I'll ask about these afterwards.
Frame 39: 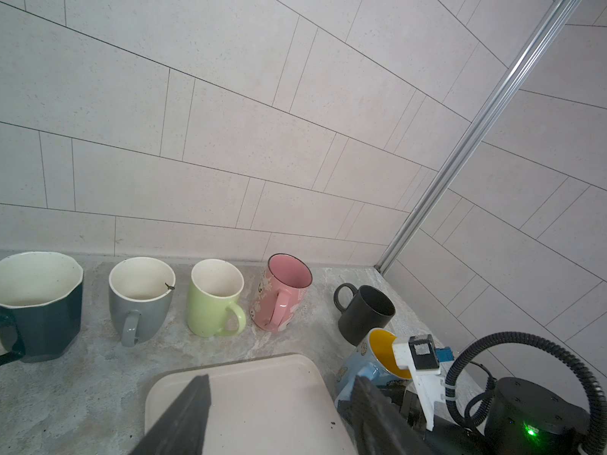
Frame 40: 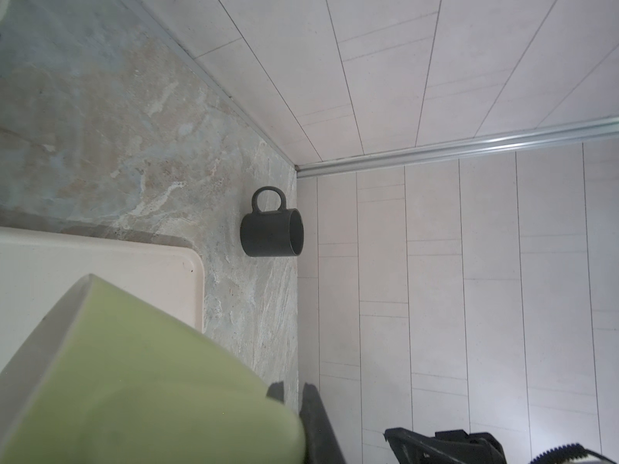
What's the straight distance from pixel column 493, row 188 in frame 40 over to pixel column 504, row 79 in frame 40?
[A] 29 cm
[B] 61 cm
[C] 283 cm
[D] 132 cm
A
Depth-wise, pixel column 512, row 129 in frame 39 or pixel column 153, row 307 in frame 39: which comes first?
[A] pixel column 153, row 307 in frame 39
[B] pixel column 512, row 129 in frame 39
A
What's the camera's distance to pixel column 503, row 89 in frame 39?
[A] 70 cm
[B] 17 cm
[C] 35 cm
A
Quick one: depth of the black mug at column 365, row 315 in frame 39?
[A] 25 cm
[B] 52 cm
B
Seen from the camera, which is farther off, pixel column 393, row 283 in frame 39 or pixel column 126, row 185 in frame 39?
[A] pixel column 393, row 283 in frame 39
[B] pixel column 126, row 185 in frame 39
A
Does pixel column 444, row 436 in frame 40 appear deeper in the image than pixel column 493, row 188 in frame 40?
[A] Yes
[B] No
B
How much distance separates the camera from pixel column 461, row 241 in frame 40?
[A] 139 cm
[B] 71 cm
B
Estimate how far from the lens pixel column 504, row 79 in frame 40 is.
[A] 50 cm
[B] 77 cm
A
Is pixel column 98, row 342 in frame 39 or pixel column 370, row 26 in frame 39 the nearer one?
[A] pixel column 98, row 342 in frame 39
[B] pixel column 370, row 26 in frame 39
A
